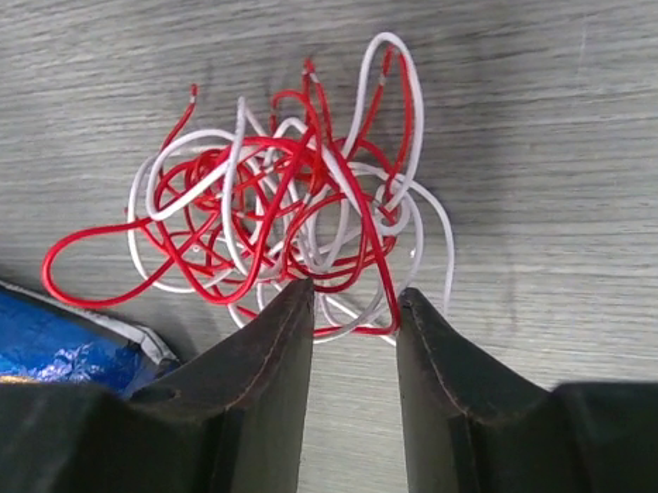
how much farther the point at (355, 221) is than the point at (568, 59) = 5.1 centimeters.
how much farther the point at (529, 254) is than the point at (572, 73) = 3.2 centimeters.
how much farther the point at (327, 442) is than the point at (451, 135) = 10.7 centimeters.
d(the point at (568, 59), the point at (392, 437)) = 16.3 centimeters.
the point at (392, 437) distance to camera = 22.5 centimeters.
